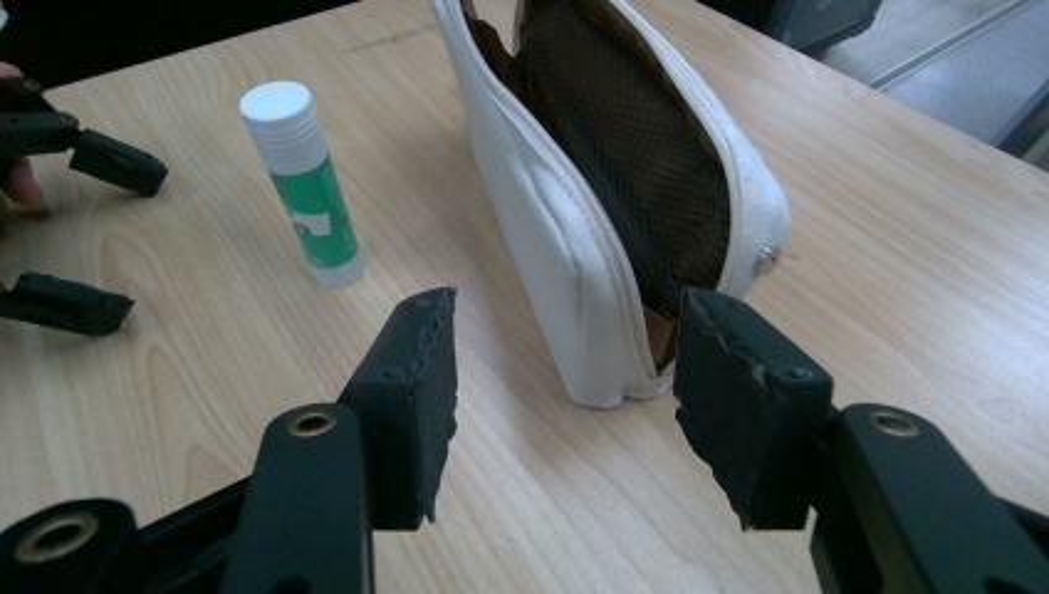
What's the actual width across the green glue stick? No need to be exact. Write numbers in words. Two centimetres
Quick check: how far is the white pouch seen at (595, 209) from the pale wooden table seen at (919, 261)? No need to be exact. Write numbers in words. Twenty-two centimetres
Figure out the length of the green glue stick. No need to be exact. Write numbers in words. Ten centimetres
